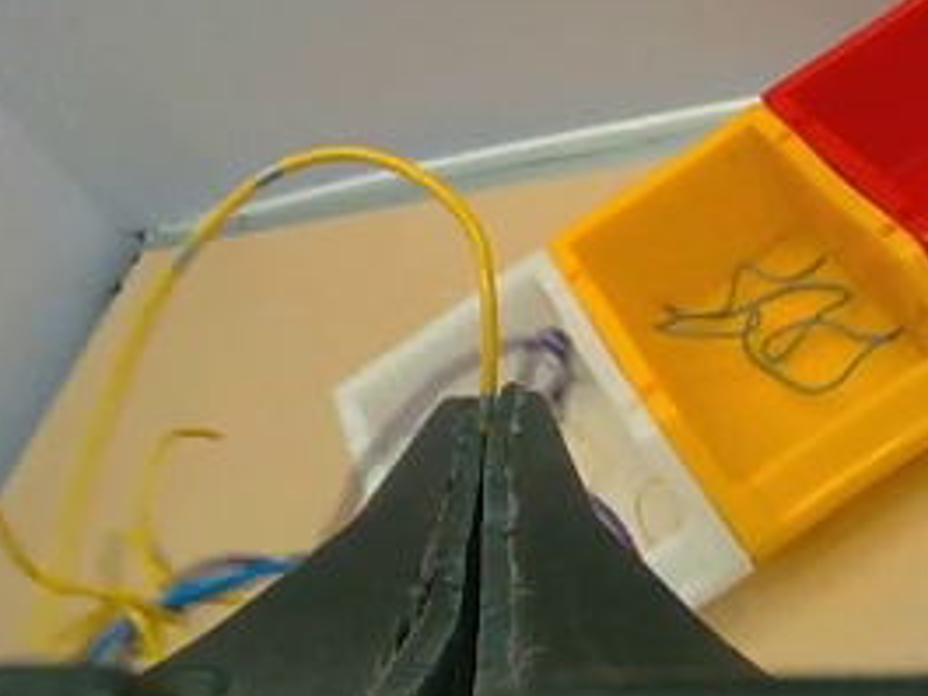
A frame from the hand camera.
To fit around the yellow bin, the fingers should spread 120 mm.
